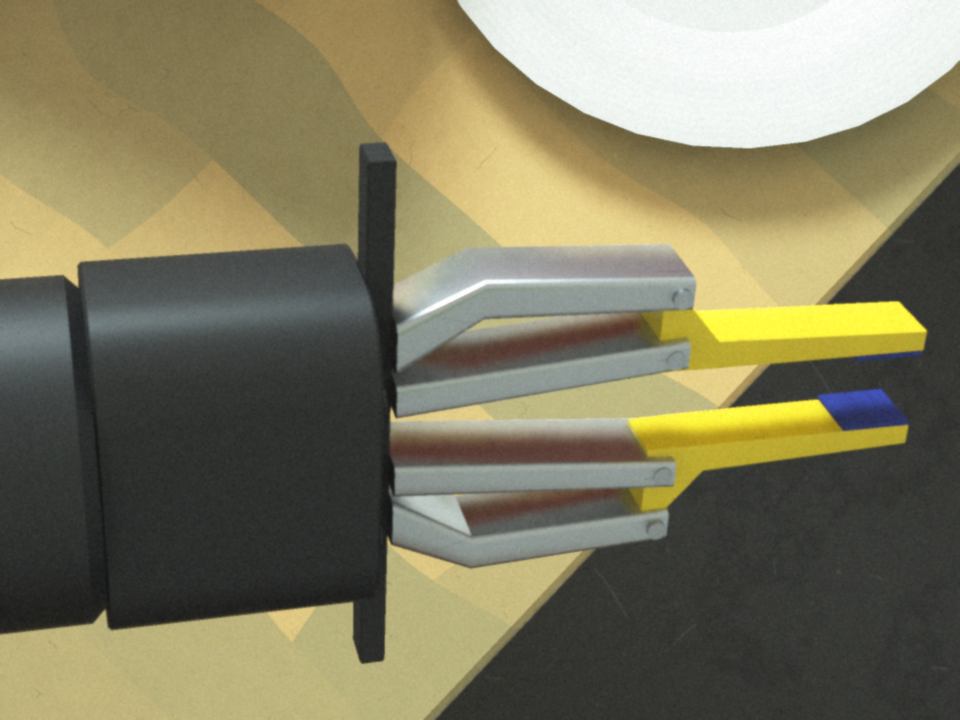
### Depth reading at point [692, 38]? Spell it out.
sixty-four centimetres

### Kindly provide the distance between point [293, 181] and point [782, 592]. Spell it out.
sixty-nine centimetres

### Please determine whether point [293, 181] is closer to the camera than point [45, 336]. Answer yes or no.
no

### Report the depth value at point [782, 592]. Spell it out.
one hundred twenty-two centimetres

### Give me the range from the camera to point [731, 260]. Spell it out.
sixty-three centimetres

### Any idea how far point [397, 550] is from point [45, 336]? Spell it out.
twenty-eight centimetres

